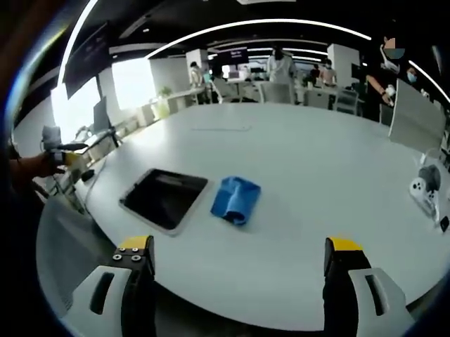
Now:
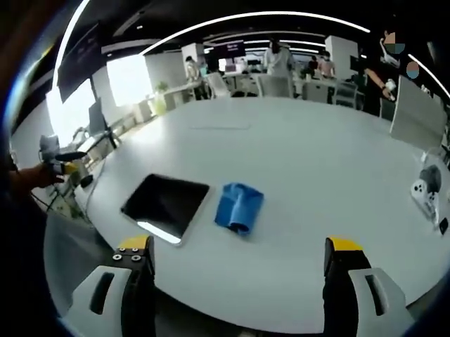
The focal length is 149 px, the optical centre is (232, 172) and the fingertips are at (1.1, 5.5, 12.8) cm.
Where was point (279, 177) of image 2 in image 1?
[277, 173]
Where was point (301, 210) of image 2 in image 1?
[298, 204]
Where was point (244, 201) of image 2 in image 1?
[241, 192]
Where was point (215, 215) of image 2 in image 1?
[211, 206]
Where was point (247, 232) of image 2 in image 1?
[243, 221]
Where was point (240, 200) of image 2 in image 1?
[237, 191]
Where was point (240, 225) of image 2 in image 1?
[236, 213]
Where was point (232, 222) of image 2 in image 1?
[228, 211]
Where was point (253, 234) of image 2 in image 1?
[249, 224]
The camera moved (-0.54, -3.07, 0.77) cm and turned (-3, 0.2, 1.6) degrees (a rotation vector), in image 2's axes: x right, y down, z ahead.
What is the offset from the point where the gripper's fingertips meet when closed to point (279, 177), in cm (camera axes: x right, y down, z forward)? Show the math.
Same point in image 1: (277, 173)
Lens distortion: small
Without the rotation = (277, 173) rotated by (3, -0.2, -1.6) degrees = (276, 164)
Disparity in y = 164 - 177 = -13 px
Pixels from centre = 164 - 172 = -8 px
Depth = (focal length * move down - pixels from centre * move ahead) / disparity = (149 * (-3.07) - (-8) * 0.77) / (-13) = (-457.43 - (-6.16)) / (-13) = -451.27 / (-13) = 34.7 cm
Right of the camera ≈ 11.2 cm
Down from the camera ≈ 1.3 cm
Offset = (right, down, depth) - fingertips = (11.2, 1.3, 34.7) - (1.1, 5.5, 12.8) = (10.1, -4.2, 21.9) cm
If I closed now, would that point be between the fingertips? no
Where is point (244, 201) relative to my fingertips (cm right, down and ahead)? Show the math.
Same point in image 1: (241, 192)
Lens distortion: small
Without the rotation = (241, 192) rotated by (3, -0.2, -1.6) degrees = (241, 184)
Disparity in y = 184 - 201 = -17 px
Pixels from centre = 184 - 172 = 12 px
Depth = (focal length * move down - pixels from centre * move ahead) / disparity = (149 * (-3.07) - 12 * 0.77) / (-17) = (-457.43 - 9.24) / (-17) = -466.67 / (-17) = 27.5 cm
Right of the camera = (x - centre x) * depth / focal length = (244 - 232) * 27.5 / 149 = 2.2 cm
Down from the camera = (y - centre y) * depth / focal length = (201 - 172) * 27.5 / 149 = 5.4 cm
Offset = (right, down, depth) - fingertips = (2.2, 5.4, 27.5) - (1.1, 5.5, 12.8) = (1.1, -0.1, 14.7) cm
If I closed now, would that point be between the fingertips? no
